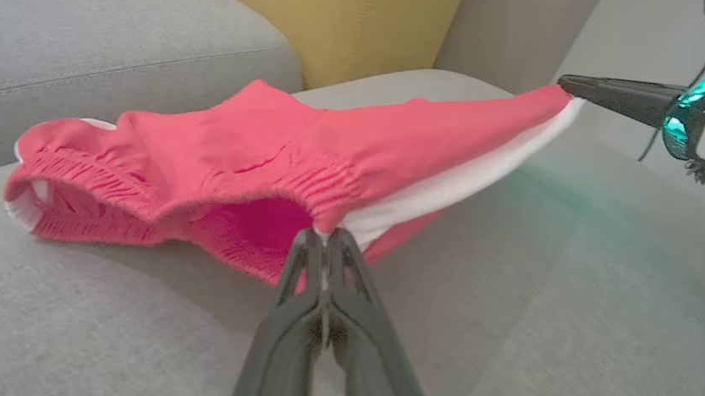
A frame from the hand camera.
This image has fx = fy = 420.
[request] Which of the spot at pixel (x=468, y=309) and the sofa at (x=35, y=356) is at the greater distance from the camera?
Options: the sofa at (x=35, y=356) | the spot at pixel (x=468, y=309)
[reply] the spot at pixel (x=468, y=309)
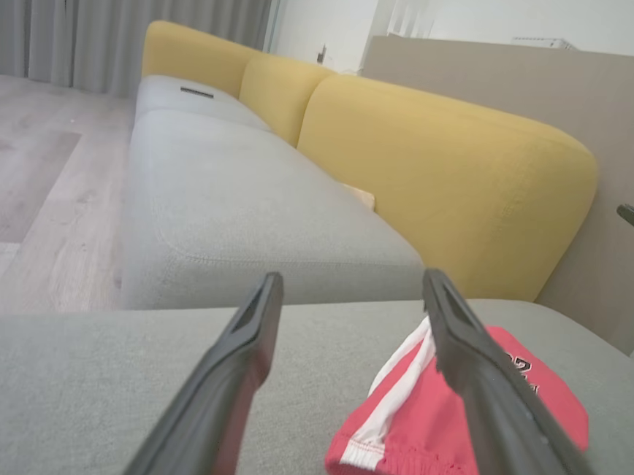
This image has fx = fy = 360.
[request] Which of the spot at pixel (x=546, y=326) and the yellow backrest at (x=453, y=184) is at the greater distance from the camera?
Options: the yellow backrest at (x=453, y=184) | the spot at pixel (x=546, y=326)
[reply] the yellow backrest at (x=453, y=184)
